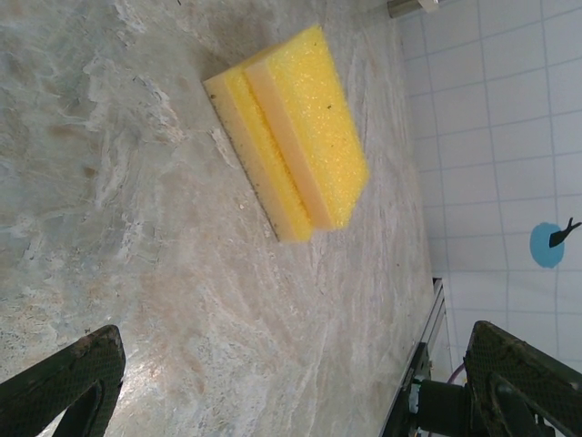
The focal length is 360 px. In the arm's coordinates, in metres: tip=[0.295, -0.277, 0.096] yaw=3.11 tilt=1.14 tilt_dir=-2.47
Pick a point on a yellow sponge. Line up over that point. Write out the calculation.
Yellow sponge: pixel (294, 79)
Going straight down, the gripper lands at: (105, 321)
Error right in the image ~ 0.070 m
Error up in the image ~ 0.123 m
Image right, in the arm's axes = (cos(yaw), sin(yaw)) = (cos(3.11), sin(3.11)) = (-1.000, 0.032)
Image up, in the arm's axes = (-sin(yaw), cos(yaw)) = (-0.032, -1.000)
Move = error right * image right + error up * image up = 0.070 * (-1.000, 0.032) + 0.123 * (-0.032, -1.000) = (-0.074, -0.121) m
Goal = tip + move = (0.295, -0.277) + (-0.074, -0.121) = (0.221, -0.398) m
Length of the move = sqrt((-0.074)**2 + (-0.121)**2) = 0.142 m
Lined up before the move (within 0.02 m)? 0.142 >= 0.02, so no
